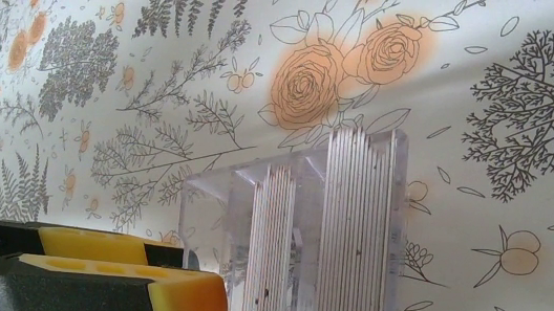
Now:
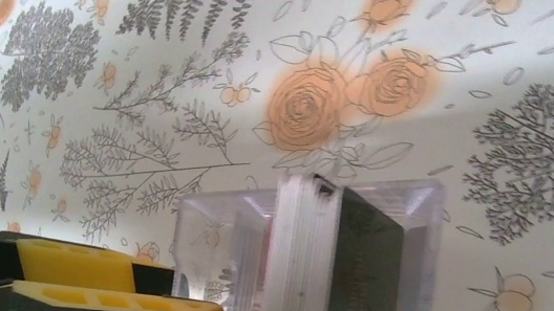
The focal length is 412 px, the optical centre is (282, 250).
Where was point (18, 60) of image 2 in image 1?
[51, 73]
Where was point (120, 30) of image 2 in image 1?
[135, 34]
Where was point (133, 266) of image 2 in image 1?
[145, 246]
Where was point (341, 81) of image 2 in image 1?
[338, 54]
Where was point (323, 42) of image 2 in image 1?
[320, 18]
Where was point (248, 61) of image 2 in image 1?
[250, 47]
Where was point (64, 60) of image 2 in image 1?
[89, 68]
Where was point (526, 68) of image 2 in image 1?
[522, 16]
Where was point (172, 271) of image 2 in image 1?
[182, 250]
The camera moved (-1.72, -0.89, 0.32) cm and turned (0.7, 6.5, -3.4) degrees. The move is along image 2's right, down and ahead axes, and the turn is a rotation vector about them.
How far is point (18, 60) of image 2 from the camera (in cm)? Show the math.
Match in image 1: (51, 73)
Lens distortion: small
With the camera's turn undone = (51, 73) rotated by (-0.7, -6.5, 3.4) degrees = (-1, 51)
Parallax in x = -1 - 18 = -19 px
Pixels from centre = -1 - 282 = -283 px
Depth = (focal length * move right - pixels from centre * move ahead) / parallax = (412 * (-1.72) - (-283) * 0.32) / (-19) = (-708.64 - (-90.56)) / (-19) = -618.08 / (-19) = 32.5 cm
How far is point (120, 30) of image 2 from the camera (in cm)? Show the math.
Match in image 1: (135, 34)
Lens distortion: small
With the camera's turn undone = (135, 34) rotated by (-0.7, -6.5, 3.4) degrees = (95, 20)
Parallax in x = 95 - 120 = -25 px
Pixels from centre = 95 - 282 = -187 px
Depth = (focal length * move right - pixels from centre * move ahead) / parallax = (412 * (-1.72) - (-187) * 0.32) / (-25) = (-708.64 - (-59.84)) / (-25) = -648.8 / (-25) = 26.0 cm
